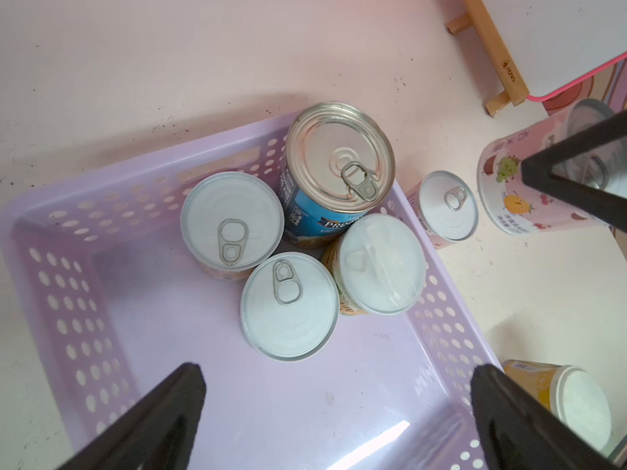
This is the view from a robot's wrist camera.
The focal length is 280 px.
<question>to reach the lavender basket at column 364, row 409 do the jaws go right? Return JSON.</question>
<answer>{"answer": true}</answer>
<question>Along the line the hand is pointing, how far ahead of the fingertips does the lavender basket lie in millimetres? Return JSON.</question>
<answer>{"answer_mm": 99}</answer>
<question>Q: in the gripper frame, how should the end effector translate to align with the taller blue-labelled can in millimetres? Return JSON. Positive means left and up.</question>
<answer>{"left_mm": 0, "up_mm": 20}</answer>
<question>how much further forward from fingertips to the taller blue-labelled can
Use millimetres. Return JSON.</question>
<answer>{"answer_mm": 132}</answer>
